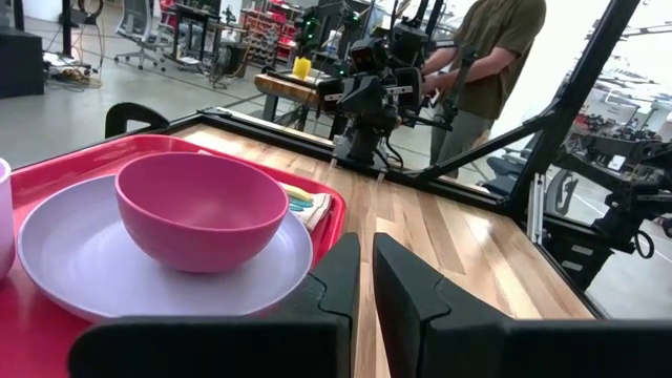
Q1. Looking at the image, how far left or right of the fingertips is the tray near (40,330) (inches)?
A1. Left: 8.8 inches

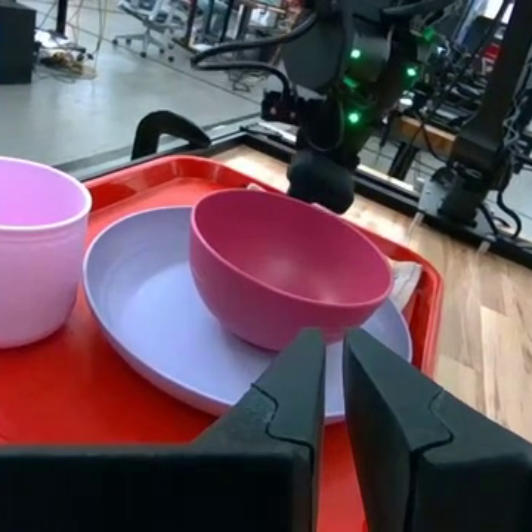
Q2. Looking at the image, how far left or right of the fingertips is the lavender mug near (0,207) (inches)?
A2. Left: 7.7 inches

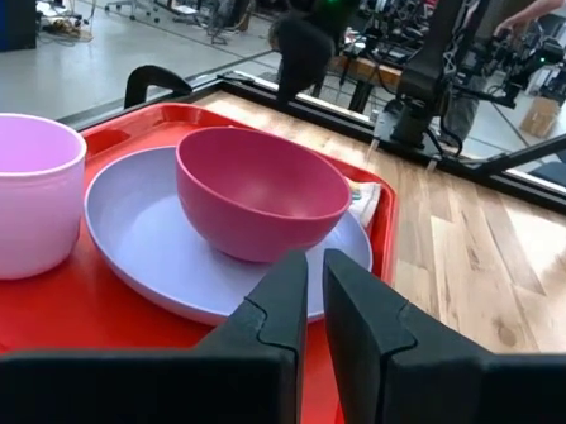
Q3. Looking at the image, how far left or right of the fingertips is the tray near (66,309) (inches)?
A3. Left: 6.1 inches

